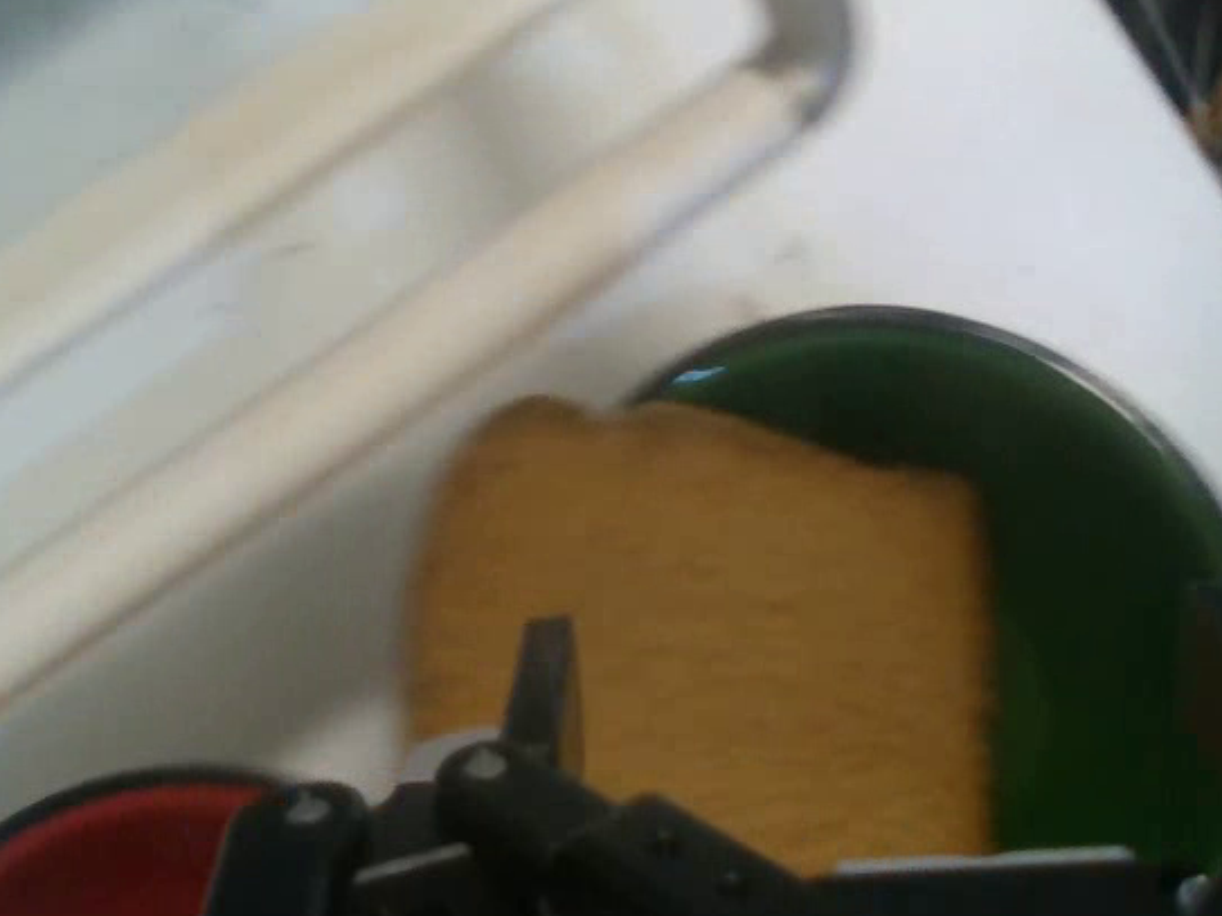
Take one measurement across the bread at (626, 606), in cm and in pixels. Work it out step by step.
True size ≈ 12.7 cm
Endpoints: (422, 552), (992, 705)
Size in pixels = √((992 - 422)² + (705 - 552)²) = 590 px
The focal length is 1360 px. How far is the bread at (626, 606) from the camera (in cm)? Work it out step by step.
Depth = focal length · true size / size in pixels = 1360 · 12.7 / 590 = 29.3 cm
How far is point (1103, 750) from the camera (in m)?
0.295
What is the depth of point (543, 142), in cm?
38.2
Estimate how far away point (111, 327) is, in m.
0.381
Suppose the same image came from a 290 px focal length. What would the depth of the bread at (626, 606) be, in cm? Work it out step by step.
Depth = focal length · true size / size in pixels = 290 · 12.7 / 590 = 6.2 cm
